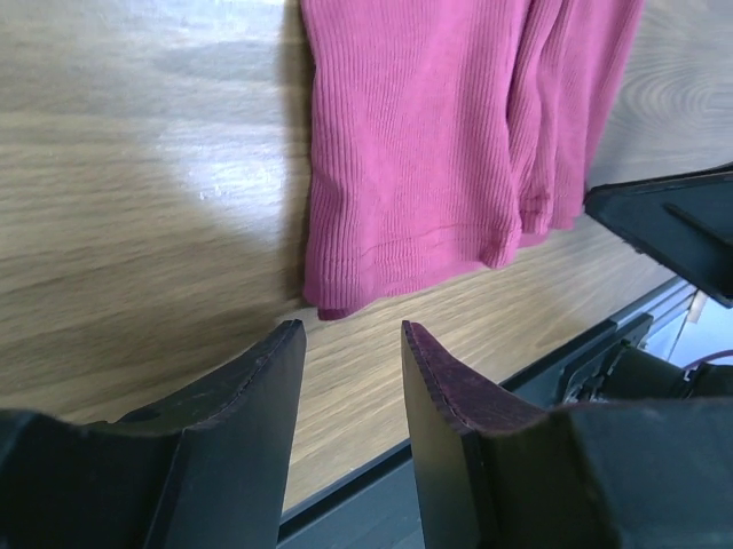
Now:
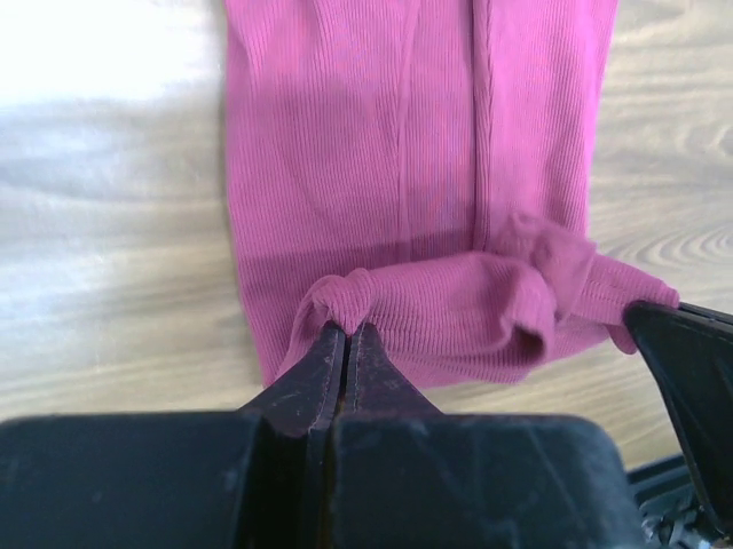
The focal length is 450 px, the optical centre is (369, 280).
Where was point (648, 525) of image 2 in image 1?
[573, 394]
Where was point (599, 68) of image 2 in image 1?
out of view
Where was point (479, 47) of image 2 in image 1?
out of view
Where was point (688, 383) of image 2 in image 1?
moved
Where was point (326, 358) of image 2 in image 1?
on the gripper
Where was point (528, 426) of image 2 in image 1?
on the gripper
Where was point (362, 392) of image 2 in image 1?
on the gripper
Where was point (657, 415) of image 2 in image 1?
[595, 284]
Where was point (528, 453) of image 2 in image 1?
on the gripper
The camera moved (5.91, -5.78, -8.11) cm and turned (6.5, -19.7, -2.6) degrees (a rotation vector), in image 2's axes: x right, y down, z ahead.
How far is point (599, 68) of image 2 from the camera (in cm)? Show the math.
In image 1: out of view, so can't triangulate
Depth by eye ≈ 22.3 cm
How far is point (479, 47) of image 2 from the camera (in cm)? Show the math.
In image 1: out of view, so can't triangulate
Depth by eye ≈ 19.4 cm
